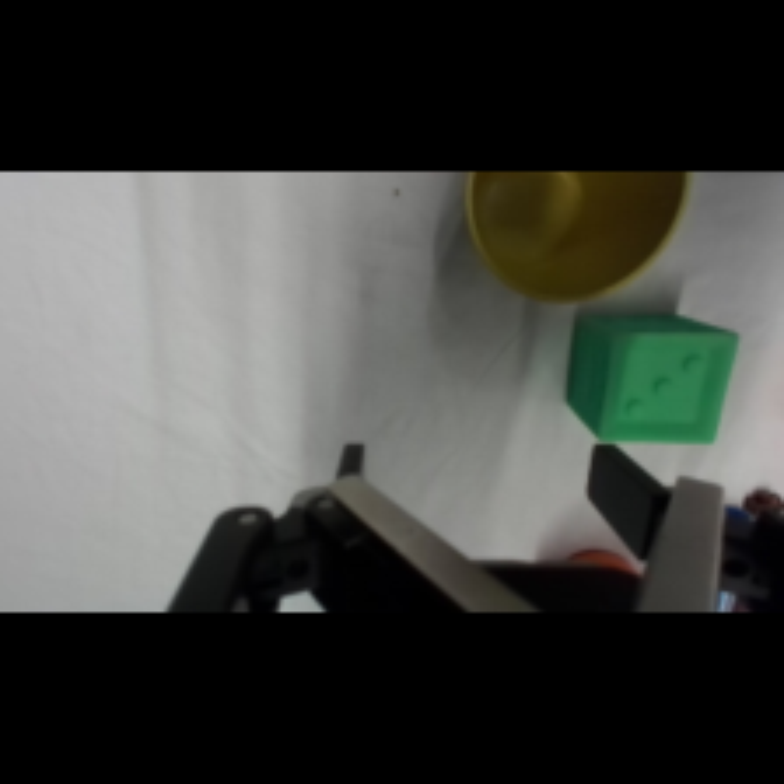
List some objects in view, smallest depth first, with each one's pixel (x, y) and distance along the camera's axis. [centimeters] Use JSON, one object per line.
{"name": "green cube", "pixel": [663, 379], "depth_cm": 20.2}
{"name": "yellow bowl", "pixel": [551, 236], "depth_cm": 23.1}

